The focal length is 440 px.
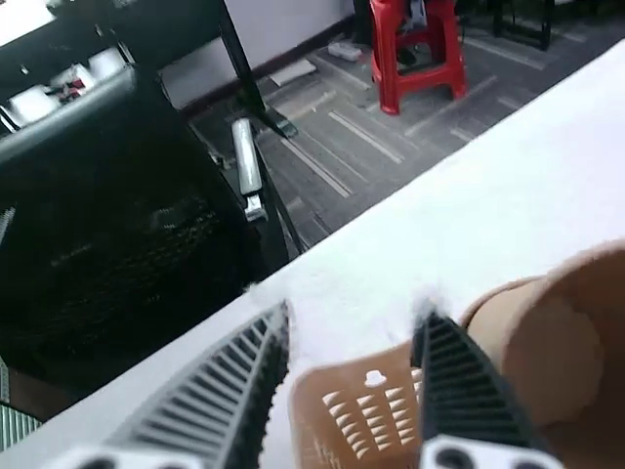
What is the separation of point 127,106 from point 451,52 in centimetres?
137.7

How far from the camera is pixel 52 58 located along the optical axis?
103.9cm

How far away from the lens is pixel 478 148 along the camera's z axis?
46.3cm

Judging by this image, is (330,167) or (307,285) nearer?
(307,285)

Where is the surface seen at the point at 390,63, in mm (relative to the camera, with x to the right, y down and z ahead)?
(299, -568, 1527)

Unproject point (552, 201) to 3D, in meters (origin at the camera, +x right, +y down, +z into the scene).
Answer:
(0.228, -0.026, 0.407)

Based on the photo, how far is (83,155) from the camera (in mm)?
444

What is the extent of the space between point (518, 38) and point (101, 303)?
1730 mm

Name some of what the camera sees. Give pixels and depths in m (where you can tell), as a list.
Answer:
- cups (557, 357)
- black chair (108, 245): 0.596 m
- red stool (415, 44): 1.652 m

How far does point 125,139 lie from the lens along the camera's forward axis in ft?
1.462

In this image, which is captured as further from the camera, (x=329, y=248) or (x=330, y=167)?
(x=330, y=167)

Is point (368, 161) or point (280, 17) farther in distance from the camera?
point (280, 17)

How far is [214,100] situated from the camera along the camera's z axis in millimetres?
1931

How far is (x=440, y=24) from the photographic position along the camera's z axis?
1506 mm

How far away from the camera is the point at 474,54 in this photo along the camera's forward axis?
170.3cm

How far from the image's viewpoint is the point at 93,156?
45.1 centimetres

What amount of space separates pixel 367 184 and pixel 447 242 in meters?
1.041

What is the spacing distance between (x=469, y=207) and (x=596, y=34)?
1.678m
